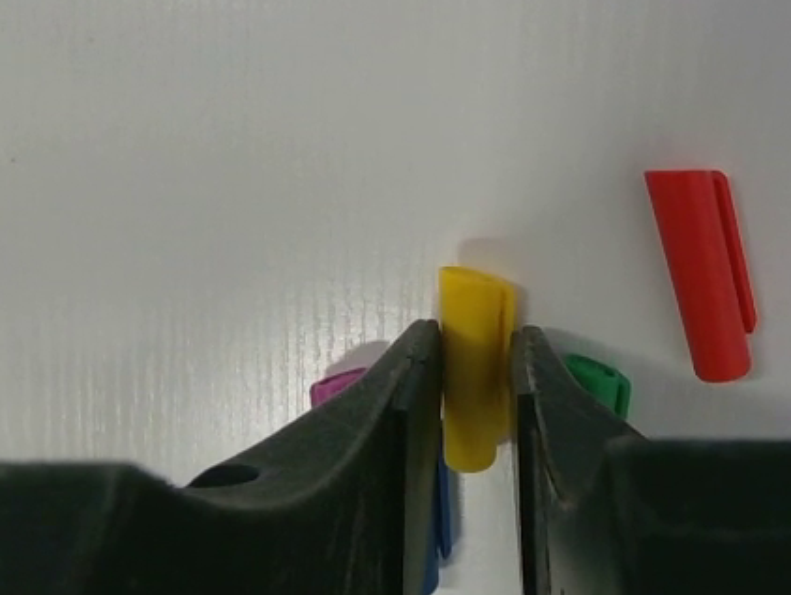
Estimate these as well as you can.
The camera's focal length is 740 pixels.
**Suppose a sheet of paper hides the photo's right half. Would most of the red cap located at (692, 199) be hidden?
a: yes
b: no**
a

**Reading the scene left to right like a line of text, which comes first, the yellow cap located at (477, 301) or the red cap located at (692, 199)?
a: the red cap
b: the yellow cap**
b

